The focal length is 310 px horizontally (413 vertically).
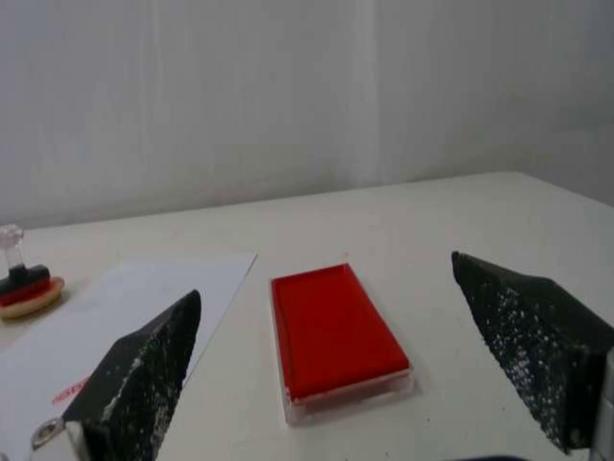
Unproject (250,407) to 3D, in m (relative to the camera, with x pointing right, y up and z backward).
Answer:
(-0.038, -0.085, -0.203)

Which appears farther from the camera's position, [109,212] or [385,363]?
[109,212]

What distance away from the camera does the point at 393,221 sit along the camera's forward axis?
0.43m

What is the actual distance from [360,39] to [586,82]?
1.277 ft

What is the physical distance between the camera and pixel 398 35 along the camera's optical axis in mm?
516

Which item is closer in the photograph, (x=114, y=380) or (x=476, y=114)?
(x=114, y=380)

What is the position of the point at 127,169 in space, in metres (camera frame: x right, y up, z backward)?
(-0.343, 0.093, -0.586)

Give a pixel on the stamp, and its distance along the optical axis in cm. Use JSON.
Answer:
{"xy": [19, 269], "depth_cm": 33.0}

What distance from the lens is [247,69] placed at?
535 mm

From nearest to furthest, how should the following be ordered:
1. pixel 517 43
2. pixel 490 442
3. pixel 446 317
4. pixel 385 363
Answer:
pixel 490 442 → pixel 385 363 → pixel 446 317 → pixel 517 43

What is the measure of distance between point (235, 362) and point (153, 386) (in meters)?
0.16

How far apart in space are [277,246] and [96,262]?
0.831 ft

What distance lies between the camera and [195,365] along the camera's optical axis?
0.791 feet

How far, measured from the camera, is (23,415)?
214mm

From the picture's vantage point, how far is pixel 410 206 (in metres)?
0.47

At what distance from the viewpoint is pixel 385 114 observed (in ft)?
1.80

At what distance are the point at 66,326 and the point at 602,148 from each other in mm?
818

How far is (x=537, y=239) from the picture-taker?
1.104ft
